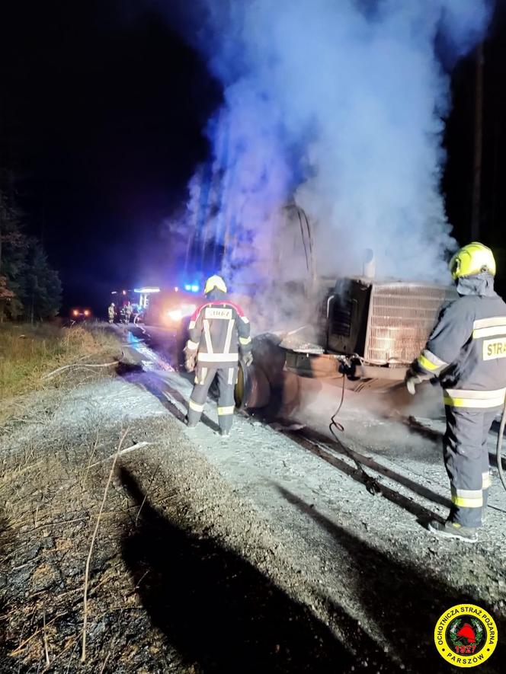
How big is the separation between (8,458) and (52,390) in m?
3.06

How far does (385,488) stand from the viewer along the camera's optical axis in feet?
12.1

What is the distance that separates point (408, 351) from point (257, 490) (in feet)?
9.36

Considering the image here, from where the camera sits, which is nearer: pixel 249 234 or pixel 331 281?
pixel 331 281

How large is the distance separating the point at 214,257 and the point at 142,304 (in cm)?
1188

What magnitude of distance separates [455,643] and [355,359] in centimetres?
338

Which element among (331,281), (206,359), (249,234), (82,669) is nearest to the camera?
(82,669)

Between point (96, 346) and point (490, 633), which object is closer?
point (490, 633)

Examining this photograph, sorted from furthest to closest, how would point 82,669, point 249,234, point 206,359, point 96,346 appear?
point 96,346 → point 249,234 → point 206,359 → point 82,669

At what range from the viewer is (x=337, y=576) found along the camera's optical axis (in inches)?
95.6

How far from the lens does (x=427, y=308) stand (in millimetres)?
5312

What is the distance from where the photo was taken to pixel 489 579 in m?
2.47

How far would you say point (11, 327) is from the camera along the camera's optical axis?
1648 centimetres

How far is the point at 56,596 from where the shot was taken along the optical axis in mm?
2182

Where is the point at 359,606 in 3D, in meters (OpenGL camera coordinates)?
(0.56, -1.42, -2.19)

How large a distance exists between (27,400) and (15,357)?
3.18 meters

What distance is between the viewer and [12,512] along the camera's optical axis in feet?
10.0

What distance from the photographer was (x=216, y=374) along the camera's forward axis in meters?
5.39

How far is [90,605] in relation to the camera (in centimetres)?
211

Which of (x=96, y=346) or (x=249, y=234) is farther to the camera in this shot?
(x=96, y=346)

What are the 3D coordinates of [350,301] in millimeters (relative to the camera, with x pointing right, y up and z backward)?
(1276, 460, -5477)

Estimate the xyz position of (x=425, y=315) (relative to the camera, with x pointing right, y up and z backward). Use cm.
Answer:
(220, 27, -532)

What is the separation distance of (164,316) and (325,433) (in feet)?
31.4
